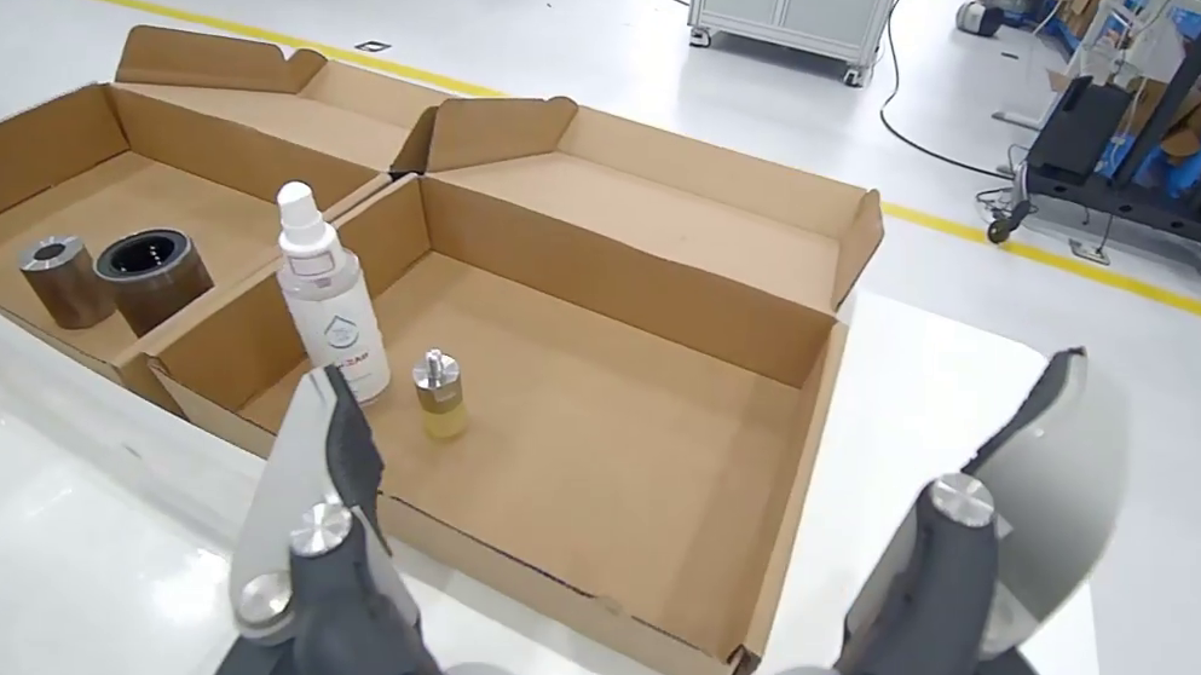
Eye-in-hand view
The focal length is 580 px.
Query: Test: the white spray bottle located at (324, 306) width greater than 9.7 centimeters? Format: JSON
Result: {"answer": false}
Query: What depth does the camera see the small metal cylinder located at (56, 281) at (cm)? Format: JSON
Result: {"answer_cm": 34.0}
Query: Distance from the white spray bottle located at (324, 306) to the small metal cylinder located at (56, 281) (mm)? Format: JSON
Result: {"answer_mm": 209}
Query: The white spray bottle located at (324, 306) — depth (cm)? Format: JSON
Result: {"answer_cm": 29.8}
